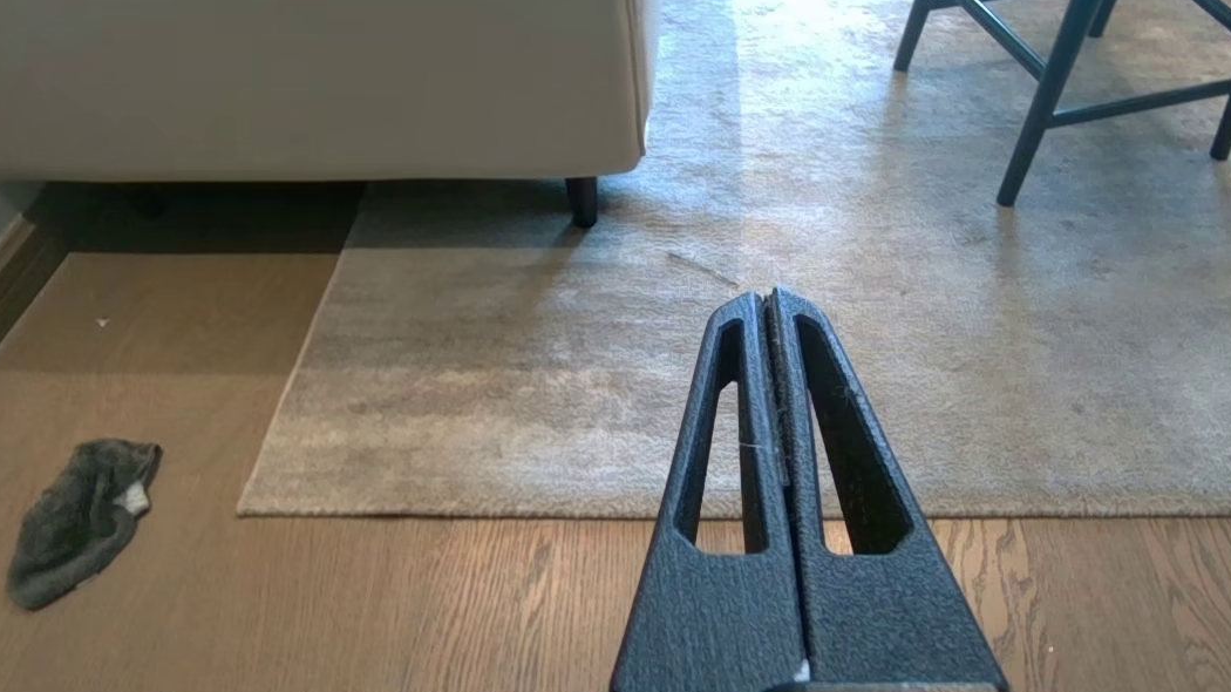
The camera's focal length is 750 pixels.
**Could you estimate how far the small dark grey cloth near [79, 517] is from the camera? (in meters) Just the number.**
0.788

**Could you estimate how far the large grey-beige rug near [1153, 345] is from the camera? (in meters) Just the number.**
0.942

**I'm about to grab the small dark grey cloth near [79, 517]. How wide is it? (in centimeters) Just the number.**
10.0

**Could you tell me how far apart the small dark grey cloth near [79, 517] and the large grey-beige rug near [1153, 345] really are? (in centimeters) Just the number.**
124.5

